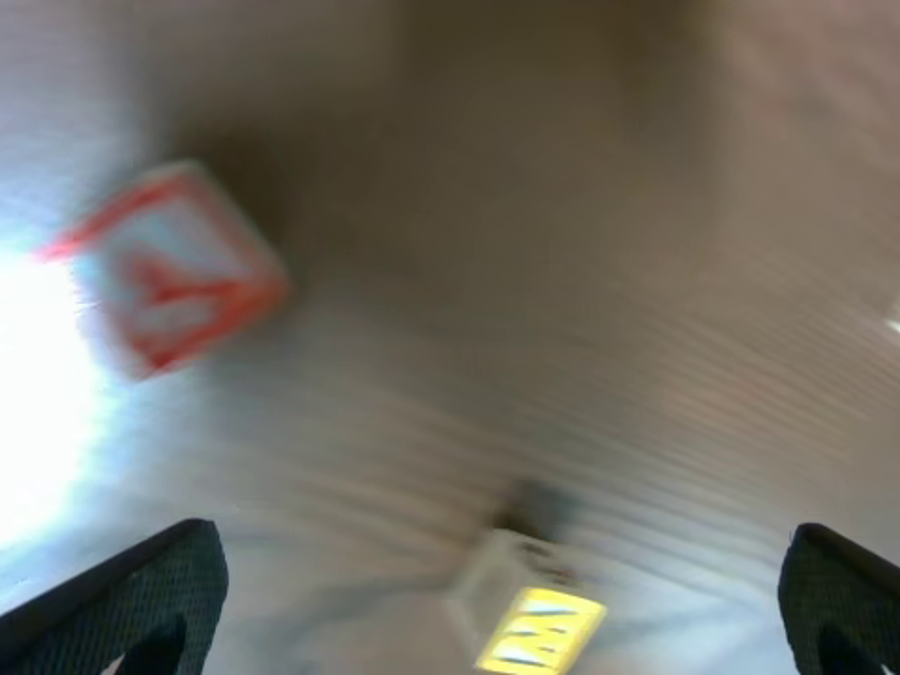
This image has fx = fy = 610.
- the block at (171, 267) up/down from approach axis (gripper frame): 3.5 cm up
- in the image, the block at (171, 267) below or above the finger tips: above
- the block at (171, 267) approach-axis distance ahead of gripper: 3.6 cm
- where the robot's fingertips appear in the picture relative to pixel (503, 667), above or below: above
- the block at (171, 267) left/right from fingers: 6.0 cm left
